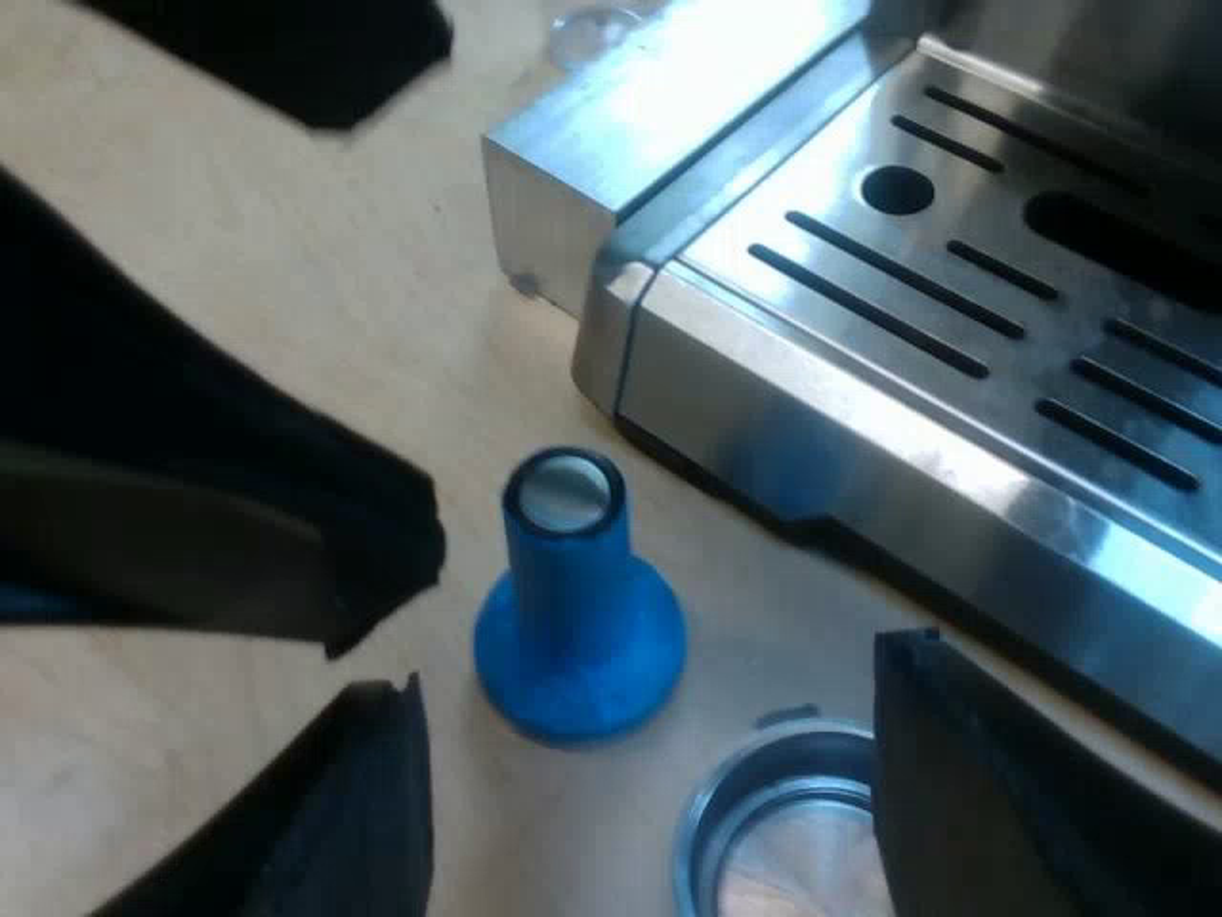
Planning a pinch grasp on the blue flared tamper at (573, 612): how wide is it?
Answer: My estimate is 4.5 centimetres.
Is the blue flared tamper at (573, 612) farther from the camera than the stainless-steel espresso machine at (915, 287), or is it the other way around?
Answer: The more distant is the stainless-steel espresso machine.
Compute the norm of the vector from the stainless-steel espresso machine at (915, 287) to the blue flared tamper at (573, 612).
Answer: Best guess: 11.5 centimetres.
